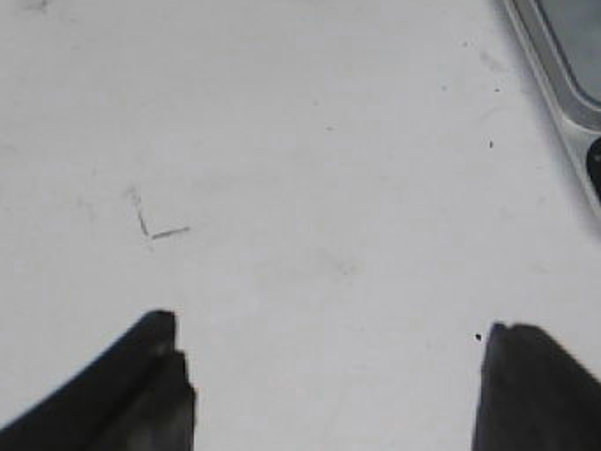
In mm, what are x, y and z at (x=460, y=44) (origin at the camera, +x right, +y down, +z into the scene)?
(82, -92, 434)

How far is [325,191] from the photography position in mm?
400

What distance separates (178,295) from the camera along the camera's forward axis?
0.379 metres

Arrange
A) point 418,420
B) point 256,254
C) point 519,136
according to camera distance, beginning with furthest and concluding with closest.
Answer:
1. point 519,136
2. point 256,254
3. point 418,420

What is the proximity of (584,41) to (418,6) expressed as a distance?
0.093m

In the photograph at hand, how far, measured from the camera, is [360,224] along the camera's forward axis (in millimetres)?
393

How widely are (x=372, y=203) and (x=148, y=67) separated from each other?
0.130 metres

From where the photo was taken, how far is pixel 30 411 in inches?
3.65

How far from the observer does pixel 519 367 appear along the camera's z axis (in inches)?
4.22

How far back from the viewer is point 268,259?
1.266ft

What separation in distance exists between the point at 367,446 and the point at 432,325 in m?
0.059

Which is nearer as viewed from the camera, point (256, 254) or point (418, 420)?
point (418, 420)

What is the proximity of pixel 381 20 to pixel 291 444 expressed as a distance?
0.711ft

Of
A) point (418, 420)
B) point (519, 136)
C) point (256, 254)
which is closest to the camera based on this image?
point (418, 420)

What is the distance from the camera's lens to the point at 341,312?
0.377 meters

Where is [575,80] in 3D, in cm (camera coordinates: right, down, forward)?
(12.4, -6.6, 38.2)

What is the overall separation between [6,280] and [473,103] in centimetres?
23.0

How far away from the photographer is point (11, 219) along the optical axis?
15.47 inches

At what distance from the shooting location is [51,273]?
1.255 feet

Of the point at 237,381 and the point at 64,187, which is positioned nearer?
the point at 237,381

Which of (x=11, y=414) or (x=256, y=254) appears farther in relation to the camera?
(x=256, y=254)

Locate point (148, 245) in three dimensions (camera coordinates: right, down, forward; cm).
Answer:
(-6.7, 0.9, 38.8)

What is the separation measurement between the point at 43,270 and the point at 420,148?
179mm
